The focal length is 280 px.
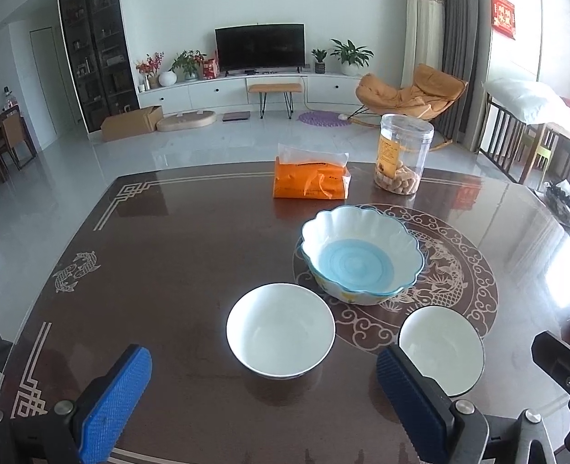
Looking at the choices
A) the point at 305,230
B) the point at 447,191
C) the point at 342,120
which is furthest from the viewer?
the point at 342,120

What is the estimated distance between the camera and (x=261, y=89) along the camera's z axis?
2.394 metres

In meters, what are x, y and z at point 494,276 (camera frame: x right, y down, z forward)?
(0.379, 0.065, 0.398)

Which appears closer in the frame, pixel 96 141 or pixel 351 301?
pixel 351 301

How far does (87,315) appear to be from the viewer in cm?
33.5

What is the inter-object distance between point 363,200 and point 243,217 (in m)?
0.244

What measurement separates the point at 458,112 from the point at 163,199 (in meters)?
2.686

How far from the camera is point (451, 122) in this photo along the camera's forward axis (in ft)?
7.338

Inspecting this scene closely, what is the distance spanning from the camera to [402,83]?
8.164 feet

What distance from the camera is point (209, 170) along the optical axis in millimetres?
657

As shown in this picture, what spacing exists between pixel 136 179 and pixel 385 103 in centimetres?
182.0

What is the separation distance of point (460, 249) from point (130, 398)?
1.761ft

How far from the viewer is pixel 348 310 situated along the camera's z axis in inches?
14.01

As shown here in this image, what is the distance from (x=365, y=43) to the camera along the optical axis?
7.751ft

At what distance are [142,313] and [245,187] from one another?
34.1cm

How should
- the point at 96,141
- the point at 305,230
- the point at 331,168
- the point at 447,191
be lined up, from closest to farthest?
the point at 305,230 → the point at 331,168 → the point at 447,191 → the point at 96,141

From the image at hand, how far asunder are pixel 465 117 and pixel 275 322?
2.812 metres

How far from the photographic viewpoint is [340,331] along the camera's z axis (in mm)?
332

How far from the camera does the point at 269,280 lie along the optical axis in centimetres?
39.6

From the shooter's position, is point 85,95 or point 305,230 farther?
point 85,95

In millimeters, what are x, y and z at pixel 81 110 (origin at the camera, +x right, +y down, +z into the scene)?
(-2361, -1559, 2484)

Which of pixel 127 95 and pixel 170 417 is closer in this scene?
pixel 170 417

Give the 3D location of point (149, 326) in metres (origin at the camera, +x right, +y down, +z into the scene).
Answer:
(-0.182, 0.123, 0.330)
